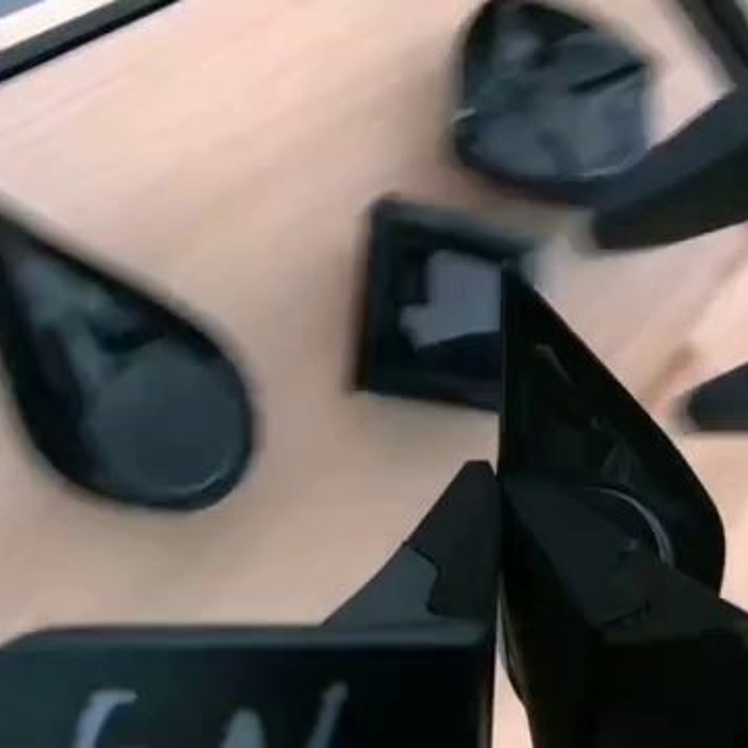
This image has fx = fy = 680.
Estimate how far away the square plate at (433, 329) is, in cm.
23.3
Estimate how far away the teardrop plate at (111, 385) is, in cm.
17.4
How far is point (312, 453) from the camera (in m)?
0.22
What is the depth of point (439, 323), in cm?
22.6
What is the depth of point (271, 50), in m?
0.23
